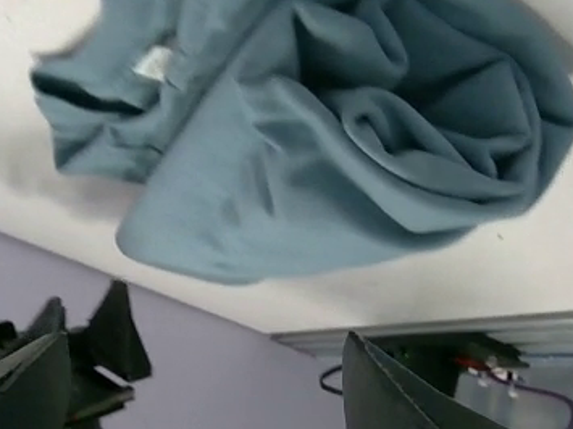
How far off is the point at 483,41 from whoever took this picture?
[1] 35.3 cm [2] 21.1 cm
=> [2] 21.1 cm
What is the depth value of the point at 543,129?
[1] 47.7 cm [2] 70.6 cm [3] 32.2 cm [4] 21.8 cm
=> [4] 21.8 cm
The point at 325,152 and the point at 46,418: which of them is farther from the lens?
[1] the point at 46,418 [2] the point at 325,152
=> [2] the point at 325,152
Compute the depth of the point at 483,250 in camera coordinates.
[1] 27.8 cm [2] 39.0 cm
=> [2] 39.0 cm
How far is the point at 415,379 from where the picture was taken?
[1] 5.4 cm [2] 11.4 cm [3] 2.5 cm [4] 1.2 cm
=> [2] 11.4 cm
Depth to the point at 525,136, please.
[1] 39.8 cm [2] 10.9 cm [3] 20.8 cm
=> [3] 20.8 cm
